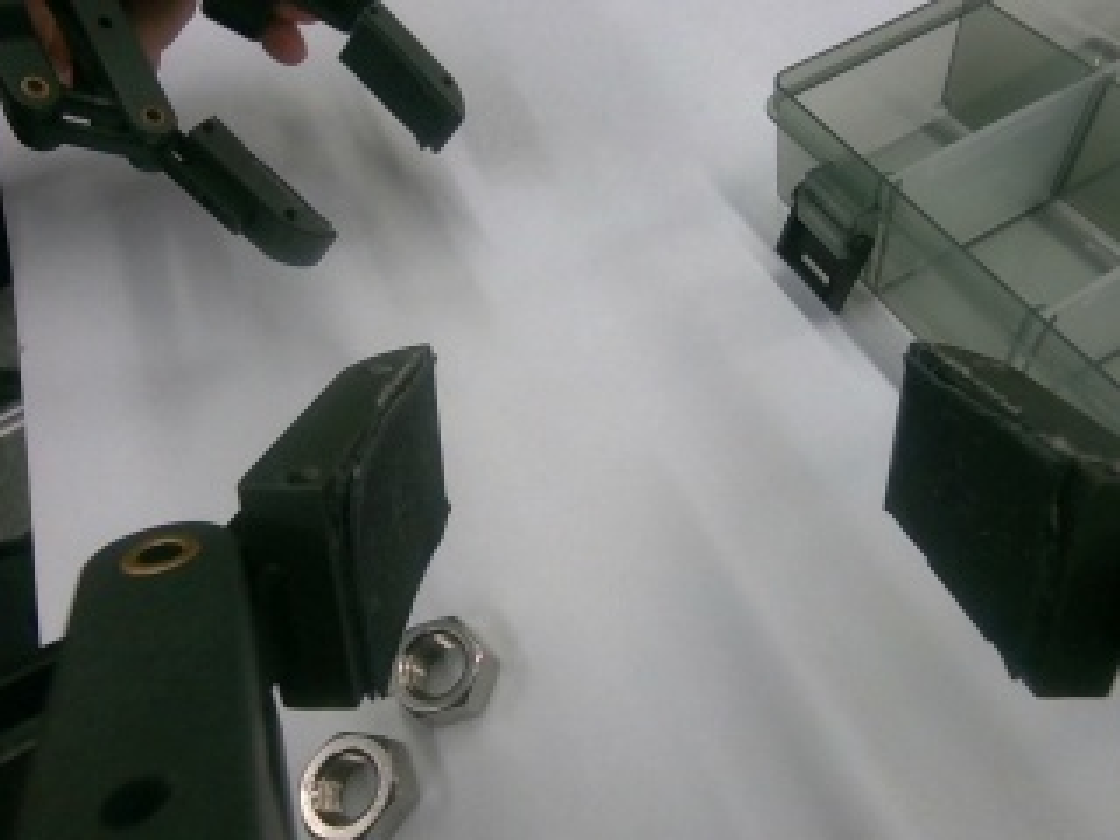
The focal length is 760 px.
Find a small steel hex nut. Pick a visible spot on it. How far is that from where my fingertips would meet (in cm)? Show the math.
Where the fingertips would meet: pixel (675, 464), depth ≈ 11.2 cm
Small steel hex nut: pixel (449, 663), depth ≈ 16.9 cm
Ahead = object depth − fingertip depth = 16.9 − 11.2 = 5.7 cm
Right of the fingertips ≈ -4.5 cm
Down from the fingertips ≈ 4.8 cm
Distance = √(ahead² + right² + down²) = √(5.7² + (-4.5)² + 4.8²) = 8.7 cm
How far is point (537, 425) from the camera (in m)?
0.21
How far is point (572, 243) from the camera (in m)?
0.24
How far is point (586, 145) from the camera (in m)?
0.27
